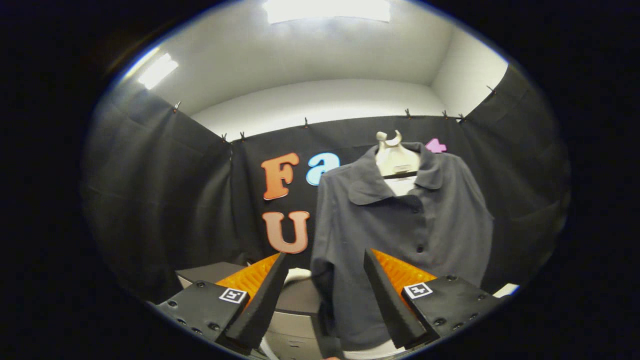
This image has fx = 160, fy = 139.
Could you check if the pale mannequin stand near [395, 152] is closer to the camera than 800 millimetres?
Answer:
Yes
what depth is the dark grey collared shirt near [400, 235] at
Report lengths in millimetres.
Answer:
298
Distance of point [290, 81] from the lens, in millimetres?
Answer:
1684
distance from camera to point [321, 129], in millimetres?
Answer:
1191
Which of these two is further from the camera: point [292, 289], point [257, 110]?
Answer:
point [257, 110]
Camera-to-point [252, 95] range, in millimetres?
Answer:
1728
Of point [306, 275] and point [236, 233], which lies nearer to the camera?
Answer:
point [306, 275]
